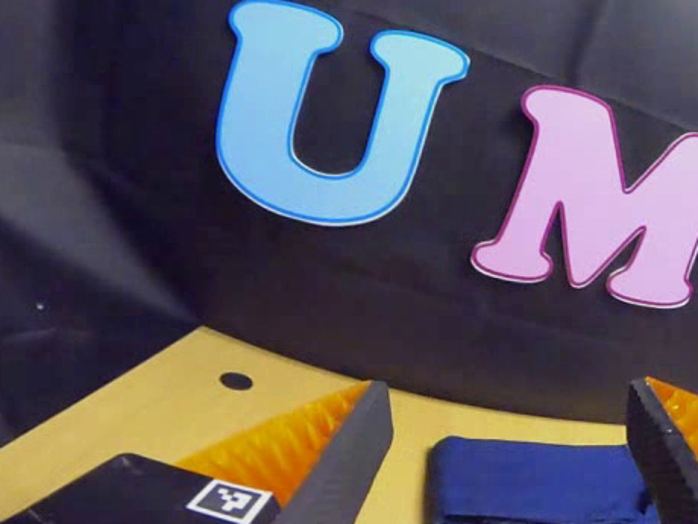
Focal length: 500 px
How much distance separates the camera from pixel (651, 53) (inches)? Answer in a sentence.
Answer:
From the viewpoint of this photo, pixel (651, 53) is 19.2 in away.
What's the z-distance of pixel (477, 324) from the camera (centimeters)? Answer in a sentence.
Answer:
The range from the camera to pixel (477, 324) is 66.9 cm.
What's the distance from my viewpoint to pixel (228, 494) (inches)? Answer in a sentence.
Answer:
Pixel (228, 494) sits 3.1 in from the camera.
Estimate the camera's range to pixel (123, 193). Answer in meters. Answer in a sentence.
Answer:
In this image, the depth of pixel (123, 193) is roughly 0.724 m.
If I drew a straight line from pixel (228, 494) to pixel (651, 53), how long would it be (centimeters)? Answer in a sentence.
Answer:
The actual distance between pixel (228, 494) and pixel (651, 53) is close to 68.1 cm.
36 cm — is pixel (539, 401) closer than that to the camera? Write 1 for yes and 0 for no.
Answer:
0
